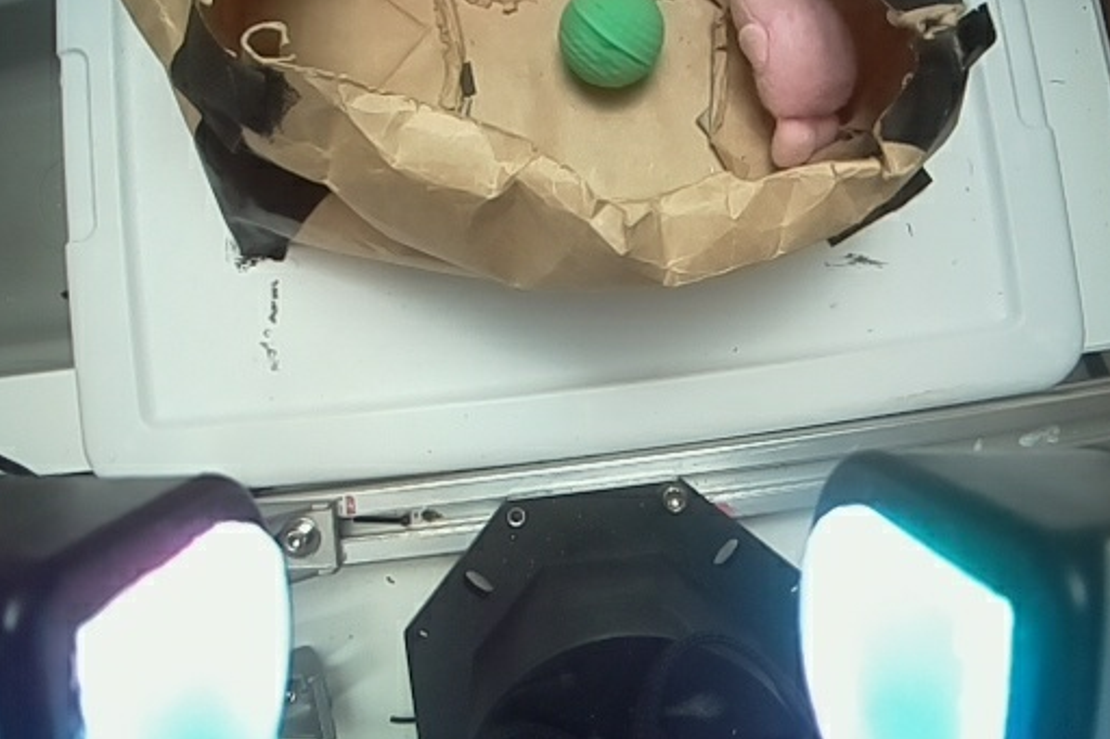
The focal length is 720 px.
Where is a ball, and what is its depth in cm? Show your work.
Location: (612, 22)
Edges: (560, 33), (662, 33)
Size in the image = 662 − 560 = 102 px
True size ≈ 4.0 cm
Distance from the camera = focal length × true size / size in the image = 720 × 4.0 / 102 = 28.2 cm
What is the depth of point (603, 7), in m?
0.276
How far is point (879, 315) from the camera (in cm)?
28.7
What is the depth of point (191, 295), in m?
0.292
